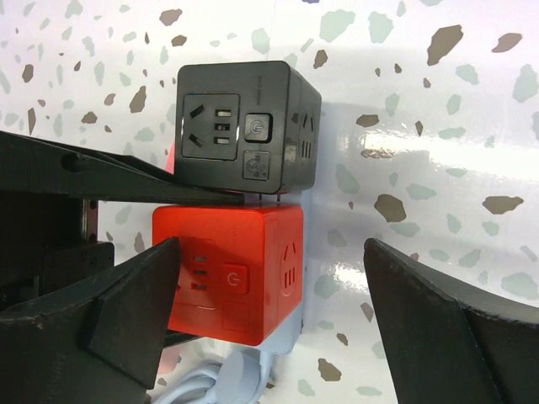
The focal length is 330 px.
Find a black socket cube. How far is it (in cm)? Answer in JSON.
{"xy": [240, 126], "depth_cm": 15.2}
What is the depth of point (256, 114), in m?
0.148
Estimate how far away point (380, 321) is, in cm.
12.9
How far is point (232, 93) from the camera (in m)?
0.151
